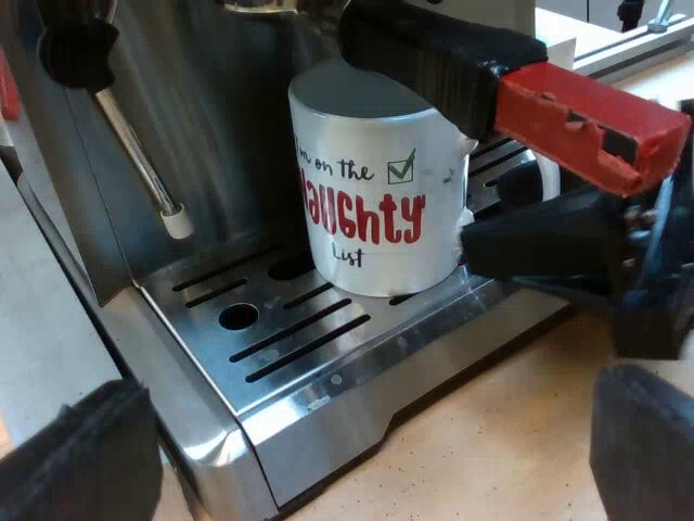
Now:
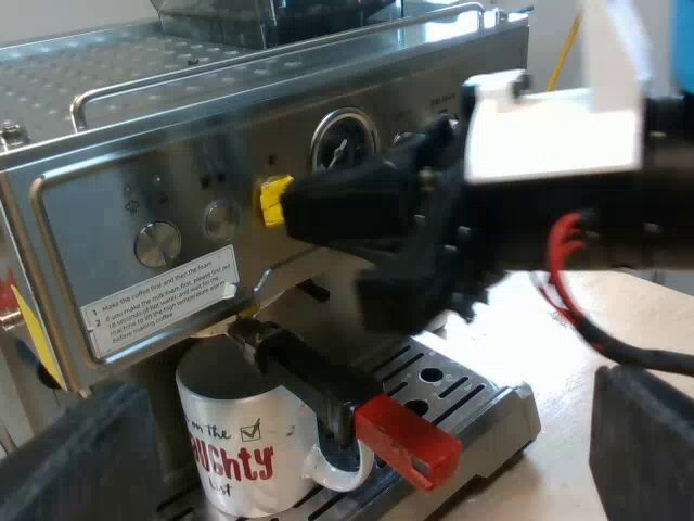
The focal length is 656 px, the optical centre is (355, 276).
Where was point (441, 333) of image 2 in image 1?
hidden
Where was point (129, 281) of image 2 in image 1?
out of view
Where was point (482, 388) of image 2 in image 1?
hidden
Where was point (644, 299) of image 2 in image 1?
out of view
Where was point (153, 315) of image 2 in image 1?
out of view
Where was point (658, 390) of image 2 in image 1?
on the gripper
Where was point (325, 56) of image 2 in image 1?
out of view
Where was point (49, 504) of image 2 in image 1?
on the gripper
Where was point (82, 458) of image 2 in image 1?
on the gripper
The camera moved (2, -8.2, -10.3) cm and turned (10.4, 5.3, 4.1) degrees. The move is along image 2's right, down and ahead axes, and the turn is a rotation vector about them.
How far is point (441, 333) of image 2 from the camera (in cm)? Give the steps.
Same point in image 1: hidden, so can't triangulate
Estimated depth ~ 68.0 cm
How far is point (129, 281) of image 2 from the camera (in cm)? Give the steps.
Same point in image 1: out of view, so can't triangulate
Estimated depth ~ 26.4 cm
